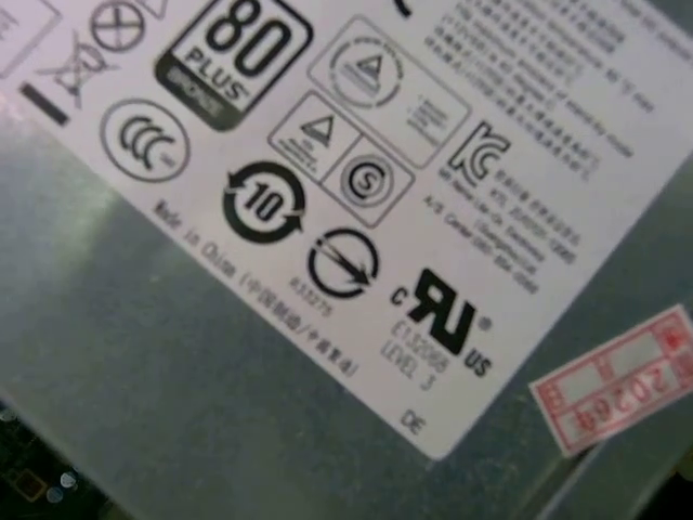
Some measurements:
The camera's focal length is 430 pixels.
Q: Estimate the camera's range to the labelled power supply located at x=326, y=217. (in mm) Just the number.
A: 36
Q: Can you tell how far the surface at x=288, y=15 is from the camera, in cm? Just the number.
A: 4
